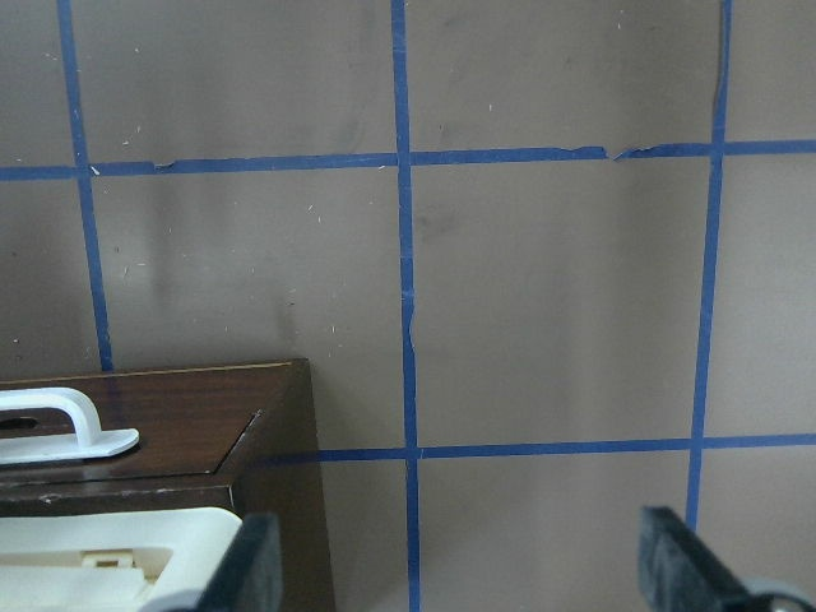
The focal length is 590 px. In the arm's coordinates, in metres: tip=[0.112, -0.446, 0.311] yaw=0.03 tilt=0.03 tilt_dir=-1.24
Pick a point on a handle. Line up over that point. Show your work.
Handle: pixel (89, 443)
Spot straight below the gripper: (425, 330)
Error right in the image: about -0.189 m
Error up in the image: about -0.033 m
Image right, in the arm's axes = (cos(yaw), sin(yaw)) = (cos(0.03), sin(0.03)) = (1.000, 0.030)
Image up, in the arm's axes = (-sin(yaw), cos(yaw)) = (-0.030, 1.000)
Move = error right * image right + error up * image up = -0.189 * (1.000, 0.030) + (-0.033) * (-0.030, 1.000) = (-0.188, -0.039) m
New position = tip + move = (0.112, -0.446) + (-0.188, -0.039) = (-0.076, -0.485) m
Length of the move = sqrt((-0.188)^2 + (-0.039)^2) = 0.192 m
Lined up before moving (within 0.02 m)? 0.192 >= 0.02, so no
